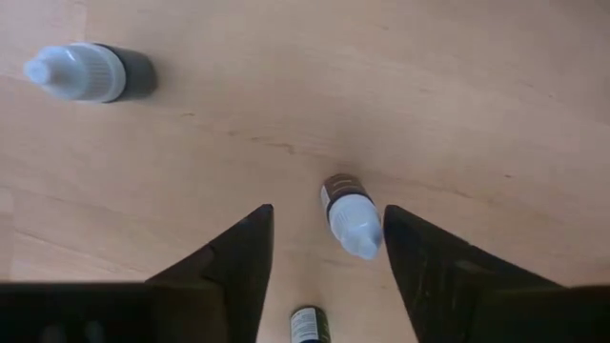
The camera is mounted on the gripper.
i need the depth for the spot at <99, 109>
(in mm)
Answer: around 120 mm
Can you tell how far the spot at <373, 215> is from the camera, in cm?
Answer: around 9.7 cm
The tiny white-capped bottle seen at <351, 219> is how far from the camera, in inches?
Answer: around 3.8 in
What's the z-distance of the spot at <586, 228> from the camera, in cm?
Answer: around 14.1 cm
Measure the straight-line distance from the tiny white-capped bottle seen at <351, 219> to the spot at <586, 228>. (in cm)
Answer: around 12.4 cm
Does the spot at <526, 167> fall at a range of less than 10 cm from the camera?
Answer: no
